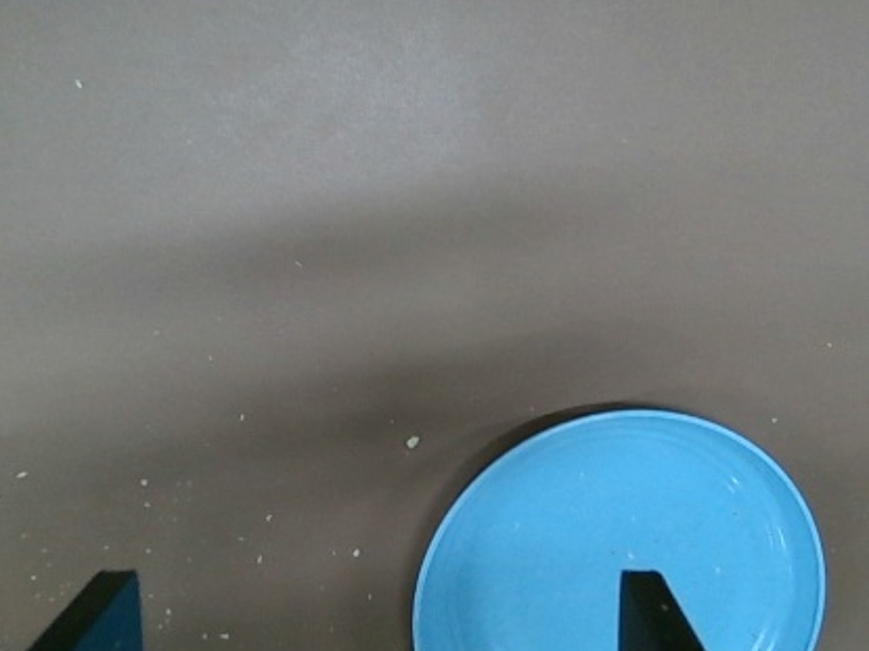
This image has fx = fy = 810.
Operator: Is the blue plate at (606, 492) located at the right of the gripper, in this picture? True or false?
Robot: true
Operator: Along the tool's pointing axis, how far past the tip is the blue plate? Report lengths in centimetres.
Robot: 21.9 cm or so.
